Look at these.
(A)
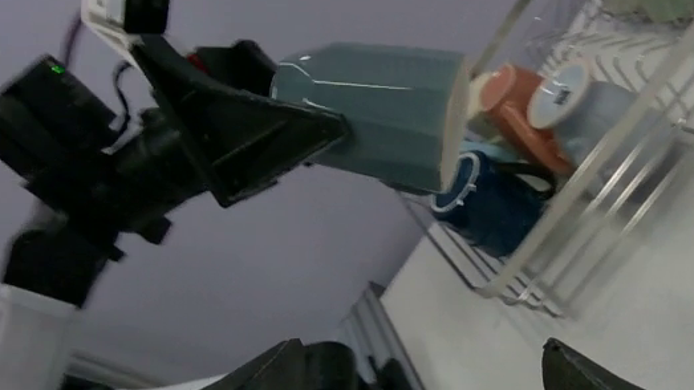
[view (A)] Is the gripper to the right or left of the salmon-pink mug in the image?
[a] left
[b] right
a
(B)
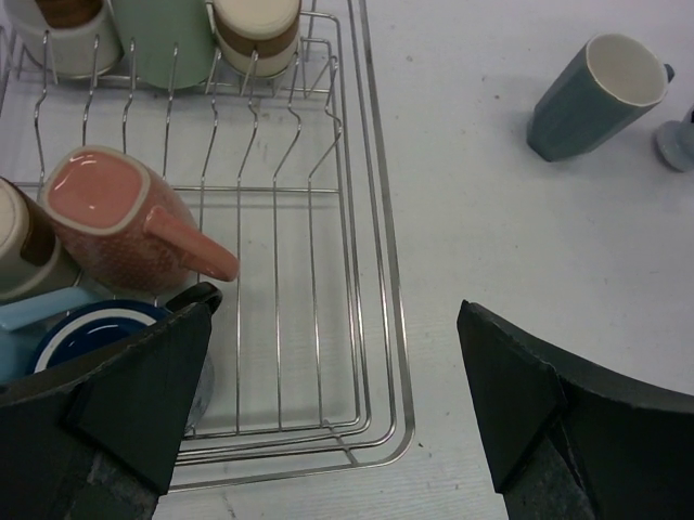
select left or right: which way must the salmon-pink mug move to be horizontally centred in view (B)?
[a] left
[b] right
b
